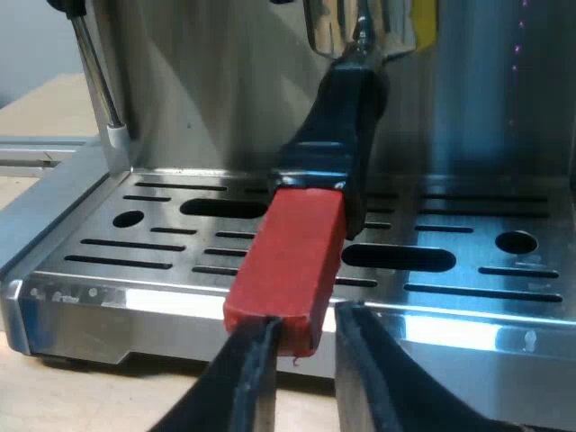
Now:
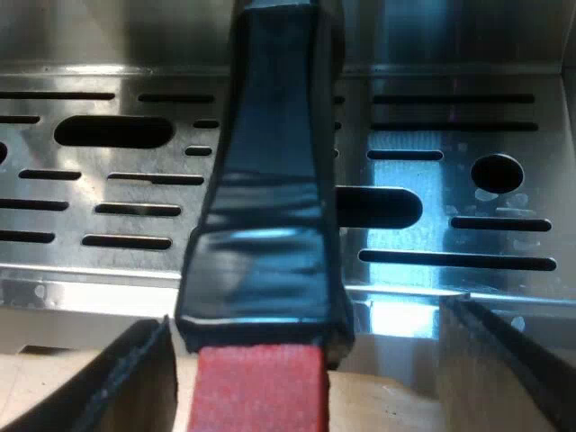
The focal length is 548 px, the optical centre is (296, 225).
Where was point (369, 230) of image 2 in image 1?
[412, 272]
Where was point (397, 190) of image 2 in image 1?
[436, 249]
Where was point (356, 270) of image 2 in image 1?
[400, 296]
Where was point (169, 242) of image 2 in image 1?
hidden
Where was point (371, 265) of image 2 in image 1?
[412, 293]
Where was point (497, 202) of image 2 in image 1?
[515, 259]
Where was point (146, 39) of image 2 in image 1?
[256, 151]
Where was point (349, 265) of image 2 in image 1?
[395, 292]
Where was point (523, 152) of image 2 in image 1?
[537, 230]
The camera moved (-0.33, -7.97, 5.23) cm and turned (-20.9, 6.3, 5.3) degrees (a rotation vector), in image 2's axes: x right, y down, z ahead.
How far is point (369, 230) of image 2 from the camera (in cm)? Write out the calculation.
Same point in image 1: (412, 272)
Lens distortion: small
Without the rotation = (412, 272) rotated by (20.9, -6.3, -5.3) degrees = (347, 60)
Shift in y = 60 - 230 = -170 px
Pixels from centre = 60 - 225 = -165 px
Depth = (focal length × move down - pixels from centre × move ahead) / shift = (548 × (-7.97) - (-165) × 5.23) / (-170) = (-4367.56 - (-862.95)) / (-170) = -3504.61 / (-170) = 20.6 cm
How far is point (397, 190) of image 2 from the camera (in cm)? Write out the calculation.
Same point in image 1: (436, 249)
Lens distortion: small
Without the rotation = (436, 249) rotated by (20.9, -6.3, -5.3) degrees = (371, 34)
Shift in y = 34 - 190 = -156 px
Pixels from centre = 34 - 225 = -191 px
Depth = (focal length × move down - pixels from centre × move ahead) / shift = (548 × (-7.97) - (-191) × 5.23) / (-156) = (-4367.56 - (-998.93)) / (-156) = -3368.63 / (-156) = 21.6 cm
